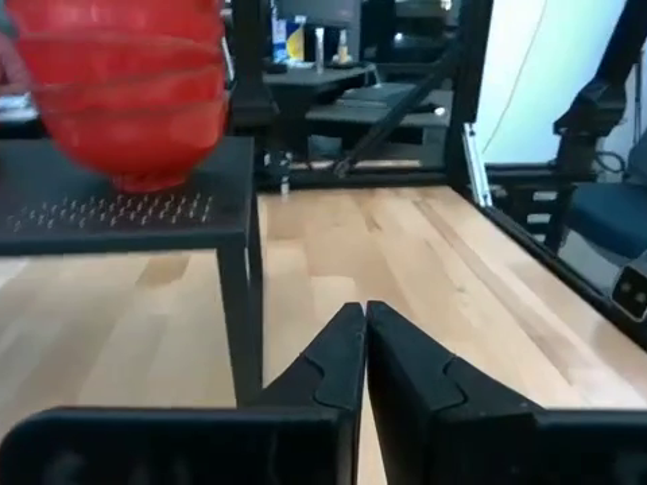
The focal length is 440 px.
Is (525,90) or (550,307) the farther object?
(525,90)

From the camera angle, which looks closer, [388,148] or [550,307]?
[550,307]

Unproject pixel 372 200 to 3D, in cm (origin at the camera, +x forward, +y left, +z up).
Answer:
(73.1, -8.2, 7.1)

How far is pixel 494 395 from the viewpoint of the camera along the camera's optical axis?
0.061 m

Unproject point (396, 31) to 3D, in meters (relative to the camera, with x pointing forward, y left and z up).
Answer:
(3.360, -0.565, 1.623)

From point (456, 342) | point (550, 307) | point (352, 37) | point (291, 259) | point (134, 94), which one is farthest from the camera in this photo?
point (352, 37)

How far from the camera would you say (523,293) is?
1.533 feet

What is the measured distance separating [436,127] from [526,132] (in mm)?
1868

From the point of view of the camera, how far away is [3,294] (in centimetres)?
44.2

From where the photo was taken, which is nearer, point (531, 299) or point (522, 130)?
point (531, 299)

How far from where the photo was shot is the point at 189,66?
25.1cm

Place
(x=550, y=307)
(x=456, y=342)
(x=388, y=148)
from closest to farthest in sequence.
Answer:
1. (x=456, y=342)
2. (x=550, y=307)
3. (x=388, y=148)

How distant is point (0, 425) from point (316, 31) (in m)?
1.181

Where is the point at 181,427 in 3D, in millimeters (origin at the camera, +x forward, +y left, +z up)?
(35, 11, -15)

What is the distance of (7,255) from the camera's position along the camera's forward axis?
21.6 centimetres

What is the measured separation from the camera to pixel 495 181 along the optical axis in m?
0.729

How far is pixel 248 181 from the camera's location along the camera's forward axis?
12.06 inches

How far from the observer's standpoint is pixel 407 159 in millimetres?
858

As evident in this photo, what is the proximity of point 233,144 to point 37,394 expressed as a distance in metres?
0.253

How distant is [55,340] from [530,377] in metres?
0.403

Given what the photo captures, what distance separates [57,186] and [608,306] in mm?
493

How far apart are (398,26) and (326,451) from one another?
3751mm

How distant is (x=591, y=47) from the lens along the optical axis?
2.317 m
